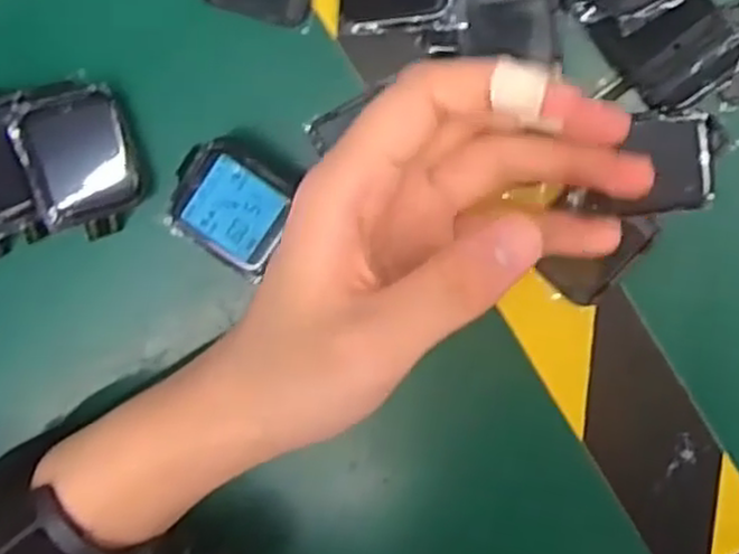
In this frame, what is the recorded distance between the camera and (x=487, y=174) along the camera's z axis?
0.244m

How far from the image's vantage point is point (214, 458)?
0.249 meters

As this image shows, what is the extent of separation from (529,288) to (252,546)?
140 mm

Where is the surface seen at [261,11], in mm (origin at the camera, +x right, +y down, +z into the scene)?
(-37, -91, 274)

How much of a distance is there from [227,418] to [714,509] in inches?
6.57

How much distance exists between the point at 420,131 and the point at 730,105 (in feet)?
0.352

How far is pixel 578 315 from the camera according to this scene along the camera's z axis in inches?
10.85

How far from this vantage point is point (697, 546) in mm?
285

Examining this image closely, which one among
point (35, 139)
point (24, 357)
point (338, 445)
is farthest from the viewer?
point (24, 357)

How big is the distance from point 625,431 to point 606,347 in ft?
0.097

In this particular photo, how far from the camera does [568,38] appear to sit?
25.4 cm

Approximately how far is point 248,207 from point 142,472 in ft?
0.284

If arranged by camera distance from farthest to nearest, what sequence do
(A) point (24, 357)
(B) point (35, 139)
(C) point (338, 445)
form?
(A) point (24, 357) > (C) point (338, 445) > (B) point (35, 139)

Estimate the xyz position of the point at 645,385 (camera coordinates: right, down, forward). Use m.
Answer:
(0.093, 0.036, 0.278)

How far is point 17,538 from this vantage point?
0.257 meters

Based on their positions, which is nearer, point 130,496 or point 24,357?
point 130,496

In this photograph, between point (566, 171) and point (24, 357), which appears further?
point (24, 357)

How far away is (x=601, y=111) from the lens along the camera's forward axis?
0.742ft

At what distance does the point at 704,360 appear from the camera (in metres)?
0.276

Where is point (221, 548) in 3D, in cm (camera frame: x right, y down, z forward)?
(-5.0, 9.0, 28.9)

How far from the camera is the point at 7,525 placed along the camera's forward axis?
0.846 ft

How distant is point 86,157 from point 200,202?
45 mm
